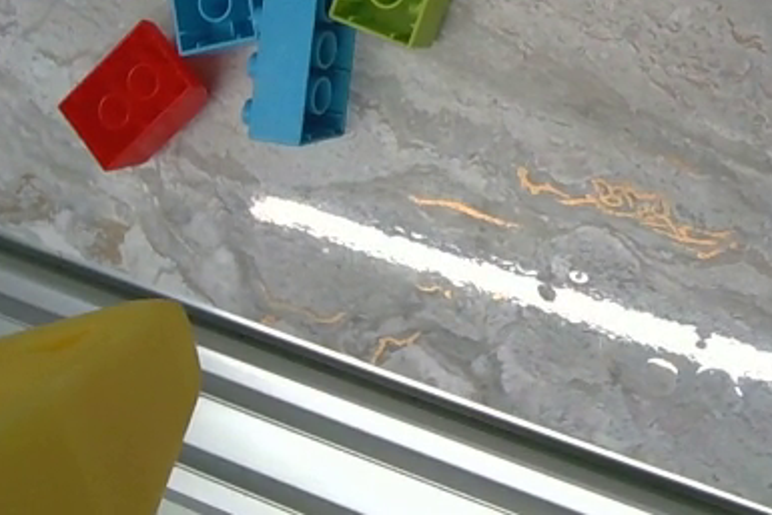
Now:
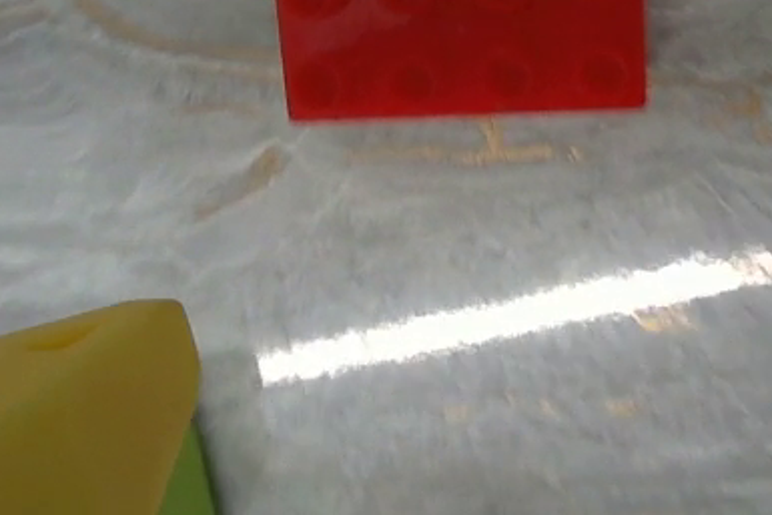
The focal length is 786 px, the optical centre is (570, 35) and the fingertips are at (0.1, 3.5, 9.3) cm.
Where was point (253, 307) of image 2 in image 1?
out of view
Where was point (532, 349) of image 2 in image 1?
[665, 21]
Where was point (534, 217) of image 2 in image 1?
out of view
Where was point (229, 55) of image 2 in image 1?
out of view
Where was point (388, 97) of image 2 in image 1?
out of view
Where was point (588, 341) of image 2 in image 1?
[698, 32]
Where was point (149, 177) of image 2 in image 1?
out of view
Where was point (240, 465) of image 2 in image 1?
[463, 9]
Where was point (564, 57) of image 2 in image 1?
out of view
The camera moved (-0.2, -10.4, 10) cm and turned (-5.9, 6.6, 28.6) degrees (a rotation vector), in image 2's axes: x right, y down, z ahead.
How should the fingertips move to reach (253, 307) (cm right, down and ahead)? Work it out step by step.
Match in image 1: out of view, so can't triangulate
Estimated depth ≈ 16.4 cm
Right of the camera = (x - centre x) · depth / focal length = (253 - 570) · 16.4 / 786 = -6.6 cm
Down from the camera = (y - centre y) · depth / focal length = (307 - 35) · 16.4 / 786 = 5.7 cm
Offset = (right, down, depth) - fingertips = (-6.6, 5.7, 16.4) - (0.1, 3.5, 9.3) = (-6.7, 2.2, 7.1) cm
Between the fingers? no
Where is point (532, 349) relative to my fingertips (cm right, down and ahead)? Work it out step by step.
Match in image 1: (665, 21)
Lens distortion: small
Without the rotation = (665, 21) rotated by (5.9, -6.6, -28.6) degrees = (540, -79)
Parallax in y = -79 - 349 = -428 px
Pixels from centre = -79 - 35 = -114 px
Depth = (focal length · move down - pixels from centre · move ahead) / parallax = (786 · (-10.4) - (-114) · 10) / (-428) = (-8174.4 - (-1140)) / (-428) = -7034.4 / (-428) = 16.4 cm
Right of the camera = (x - centre x) · depth / focal length = (532 - 570) · 16.4 / 786 = -0.8 cm
Down from the camera = (y - centre y) · depth / focal length = (349 - 35) · 16.4 / 786 = 6.6 cm
Offset = (right, down, depth) - fingertips = (-0.8, 6.6, 16.4) - (0.1, 3.5, 9.3) = (-0.9, 3.1, 7.1) cm
Between the fingers? no
